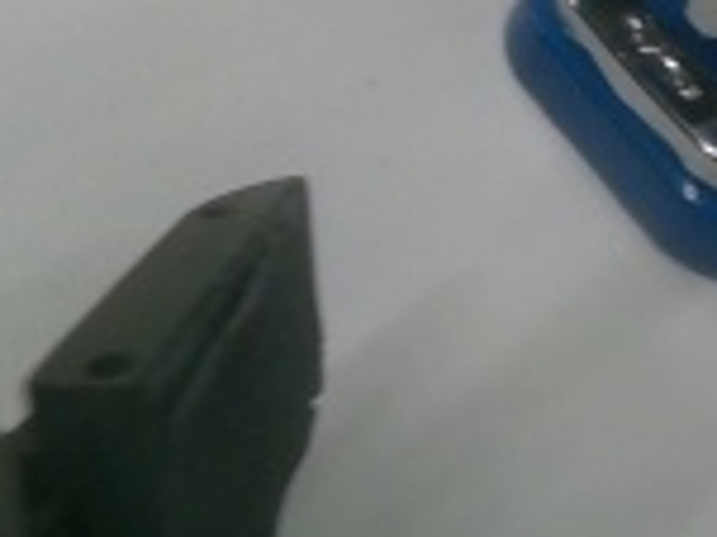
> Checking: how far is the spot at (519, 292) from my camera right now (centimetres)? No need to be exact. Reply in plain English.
I'd say 13 centimeters.
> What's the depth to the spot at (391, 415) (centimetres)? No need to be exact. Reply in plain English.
Approximately 12 centimeters.
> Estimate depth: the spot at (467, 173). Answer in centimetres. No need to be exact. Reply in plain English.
Its depth is about 14 centimeters.
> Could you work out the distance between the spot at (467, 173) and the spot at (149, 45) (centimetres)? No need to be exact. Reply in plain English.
Looks like 5 centimeters.
